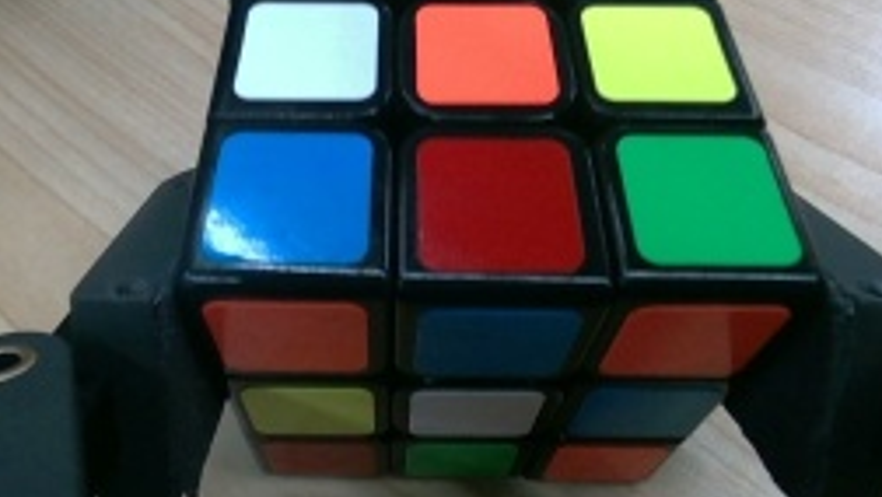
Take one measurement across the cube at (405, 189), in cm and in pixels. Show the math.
Real span: about 5.4 cm
Endpoints: (195, 186), (790, 197)
Span in pixels = sqrt((790 - 195)^2 + (197 - 186)^2) = 595 px
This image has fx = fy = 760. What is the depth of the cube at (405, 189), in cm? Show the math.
Distance = focal length * real span / span in pixels = 760 * 5.4 / 595 = 6.9 cm
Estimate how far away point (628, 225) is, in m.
0.067
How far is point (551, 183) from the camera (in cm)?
6.9
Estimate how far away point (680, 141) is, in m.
0.073
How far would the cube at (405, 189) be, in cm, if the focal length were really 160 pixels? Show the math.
Distance = focal length * real span / span in pixels = 160 * 5.4 / 595 = 1.5 cm
